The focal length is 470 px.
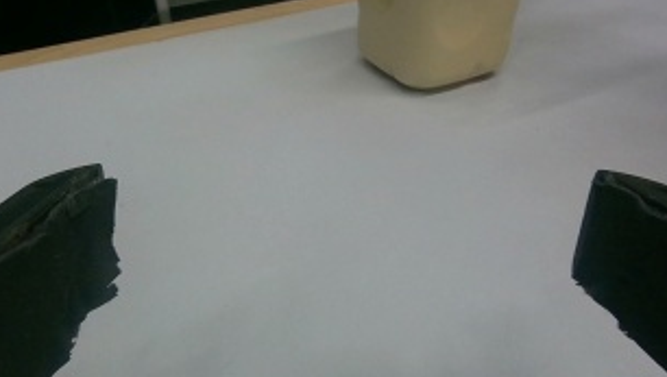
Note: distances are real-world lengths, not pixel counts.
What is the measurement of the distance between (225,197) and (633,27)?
1.187ft

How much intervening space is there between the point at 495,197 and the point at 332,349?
4.40 inches

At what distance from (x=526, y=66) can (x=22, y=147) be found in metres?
0.331

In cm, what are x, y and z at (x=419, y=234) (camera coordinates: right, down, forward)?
(3.7, 2.0, 21.0)

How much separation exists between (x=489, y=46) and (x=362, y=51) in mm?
84

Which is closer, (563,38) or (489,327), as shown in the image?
(489,327)

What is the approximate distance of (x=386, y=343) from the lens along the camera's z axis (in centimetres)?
16.9

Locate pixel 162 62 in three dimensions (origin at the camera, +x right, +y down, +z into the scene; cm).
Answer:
(-13.3, -9.8, 35.5)

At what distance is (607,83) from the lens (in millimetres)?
318

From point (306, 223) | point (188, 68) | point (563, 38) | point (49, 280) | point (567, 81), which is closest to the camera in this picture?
point (49, 280)

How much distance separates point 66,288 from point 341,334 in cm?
11.5

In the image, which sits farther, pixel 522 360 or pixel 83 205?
pixel 522 360

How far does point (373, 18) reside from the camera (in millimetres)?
306

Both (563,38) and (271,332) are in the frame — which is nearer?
(271,332)

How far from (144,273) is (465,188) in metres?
0.151

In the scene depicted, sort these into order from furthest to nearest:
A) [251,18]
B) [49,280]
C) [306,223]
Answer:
[251,18] → [306,223] → [49,280]

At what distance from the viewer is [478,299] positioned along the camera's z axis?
18.3 cm

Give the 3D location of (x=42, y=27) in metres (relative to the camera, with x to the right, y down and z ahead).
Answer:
(-0.984, -0.545, 1.502)

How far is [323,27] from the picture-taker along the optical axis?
0.406m

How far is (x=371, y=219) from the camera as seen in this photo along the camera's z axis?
0.217 metres

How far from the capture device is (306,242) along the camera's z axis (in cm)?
20.6

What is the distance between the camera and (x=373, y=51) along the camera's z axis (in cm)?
31.9

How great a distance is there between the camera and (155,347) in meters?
0.165
